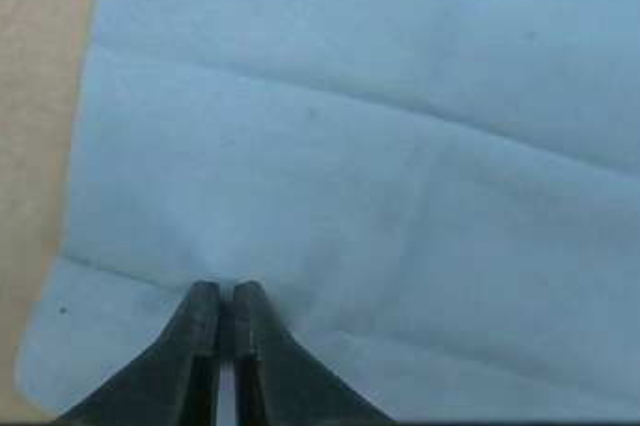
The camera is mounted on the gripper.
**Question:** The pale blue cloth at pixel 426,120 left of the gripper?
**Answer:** No.

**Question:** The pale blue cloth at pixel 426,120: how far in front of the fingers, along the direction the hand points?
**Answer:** 2.4 centimeters.

